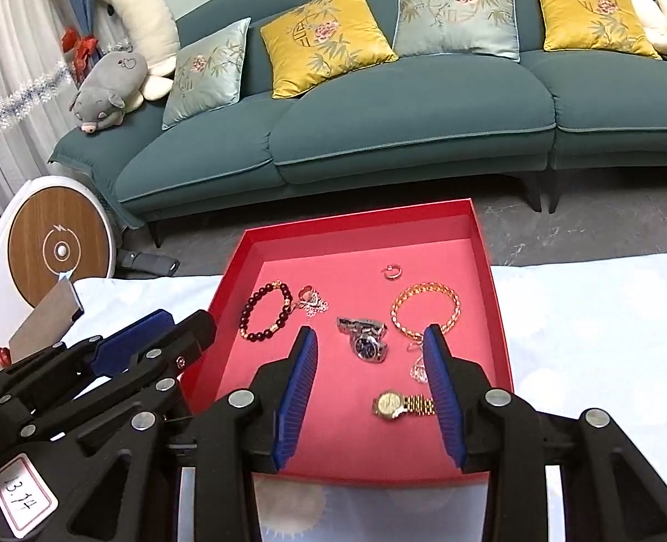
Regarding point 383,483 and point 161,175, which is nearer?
point 383,483

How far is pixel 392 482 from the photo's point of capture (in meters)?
0.159

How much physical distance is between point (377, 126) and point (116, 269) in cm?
125.0

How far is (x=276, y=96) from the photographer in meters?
1.003

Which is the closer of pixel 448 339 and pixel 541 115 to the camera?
pixel 448 339

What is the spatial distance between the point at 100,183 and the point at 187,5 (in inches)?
40.31

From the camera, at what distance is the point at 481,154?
0.692 m

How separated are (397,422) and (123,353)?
0.595 ft

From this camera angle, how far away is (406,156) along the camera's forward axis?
2.400 ft

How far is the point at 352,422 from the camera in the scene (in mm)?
234

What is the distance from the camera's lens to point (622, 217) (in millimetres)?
703

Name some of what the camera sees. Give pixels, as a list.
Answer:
- red tray (496,328)

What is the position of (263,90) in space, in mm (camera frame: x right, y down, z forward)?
(-284, -682, 1157)

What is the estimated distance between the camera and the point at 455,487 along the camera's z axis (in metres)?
0.176

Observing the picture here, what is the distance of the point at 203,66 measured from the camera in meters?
1.070

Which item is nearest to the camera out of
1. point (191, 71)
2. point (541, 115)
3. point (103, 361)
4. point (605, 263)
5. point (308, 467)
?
point (103, 361)

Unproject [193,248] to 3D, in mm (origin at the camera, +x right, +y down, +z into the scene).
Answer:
(-543, -81, 1243)

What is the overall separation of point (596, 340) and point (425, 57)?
38.73 inches
